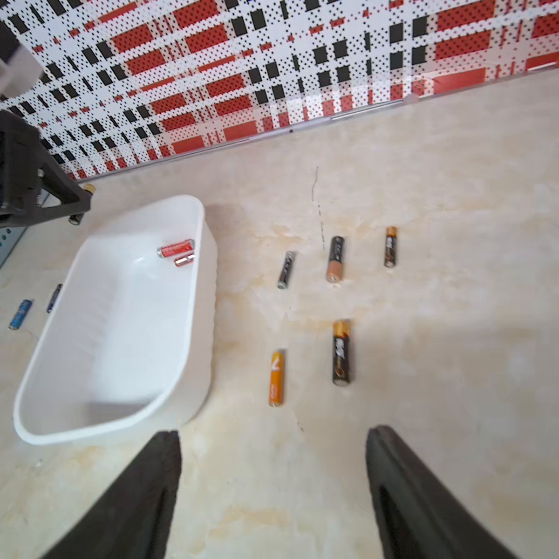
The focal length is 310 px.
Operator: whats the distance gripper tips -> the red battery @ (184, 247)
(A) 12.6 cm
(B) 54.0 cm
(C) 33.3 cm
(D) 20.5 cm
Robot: (C) 33.3 cm
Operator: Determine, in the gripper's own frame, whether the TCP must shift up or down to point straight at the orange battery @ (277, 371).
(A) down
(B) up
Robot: (A) down
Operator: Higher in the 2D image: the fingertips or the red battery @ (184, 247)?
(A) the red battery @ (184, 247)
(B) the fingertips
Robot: (A) the red battery @ (184, 247)
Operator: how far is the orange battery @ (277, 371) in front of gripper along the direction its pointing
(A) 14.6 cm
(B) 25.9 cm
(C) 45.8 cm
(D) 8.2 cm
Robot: (A) 14.6 cm
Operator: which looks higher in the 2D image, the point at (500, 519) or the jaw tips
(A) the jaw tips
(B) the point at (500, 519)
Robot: (A) the jaw tips
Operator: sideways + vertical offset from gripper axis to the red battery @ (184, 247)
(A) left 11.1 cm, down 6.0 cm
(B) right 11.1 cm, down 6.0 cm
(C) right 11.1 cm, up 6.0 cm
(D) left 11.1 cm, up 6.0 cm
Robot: (A) left 11.1 cm, down 6.0 cm
